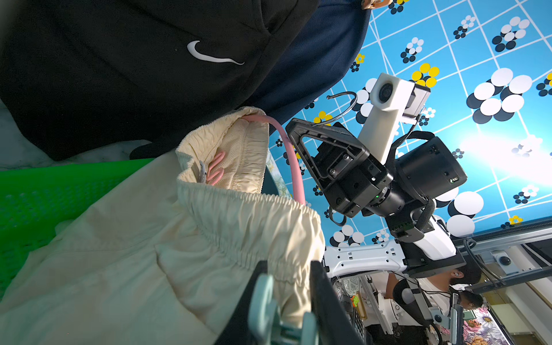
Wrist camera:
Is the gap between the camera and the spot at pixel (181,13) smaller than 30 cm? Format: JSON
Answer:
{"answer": true}
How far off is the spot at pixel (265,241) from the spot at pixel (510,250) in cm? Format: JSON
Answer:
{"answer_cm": 83.2}
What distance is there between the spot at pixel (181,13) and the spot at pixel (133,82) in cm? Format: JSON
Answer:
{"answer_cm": 11.6}
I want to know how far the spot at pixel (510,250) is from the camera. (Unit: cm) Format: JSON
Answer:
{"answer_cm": 56.6}
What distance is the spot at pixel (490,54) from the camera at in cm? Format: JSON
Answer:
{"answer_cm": 55.2}
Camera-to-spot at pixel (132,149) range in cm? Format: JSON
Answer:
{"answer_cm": 35.2}
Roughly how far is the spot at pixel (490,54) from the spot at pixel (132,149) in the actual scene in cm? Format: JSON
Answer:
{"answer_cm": 93.1}
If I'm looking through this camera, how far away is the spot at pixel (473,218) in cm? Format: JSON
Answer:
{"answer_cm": 63.7}
